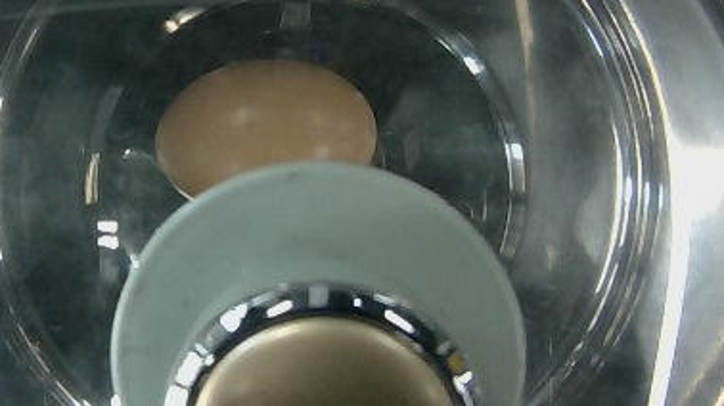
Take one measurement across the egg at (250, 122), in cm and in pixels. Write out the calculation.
True size ≈ 6.4 cm
Edge pixels: (156, 140), (365, 101)
Size in pixels = √((365 − 156)² + (140 − 101)²) = 213 px
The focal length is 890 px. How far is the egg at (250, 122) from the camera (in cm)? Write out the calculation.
Depth = focal length × true size / size in pixels = 890 × 6.4 / 213 = 26.7 cm
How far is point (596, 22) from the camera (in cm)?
22.4
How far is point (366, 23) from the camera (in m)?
0.263
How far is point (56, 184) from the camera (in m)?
0.259
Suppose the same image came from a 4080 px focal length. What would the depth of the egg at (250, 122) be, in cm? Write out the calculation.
Depth = focal length × true size / size in pixels = 4080 × 6.4 / 213 = 122.6 cm
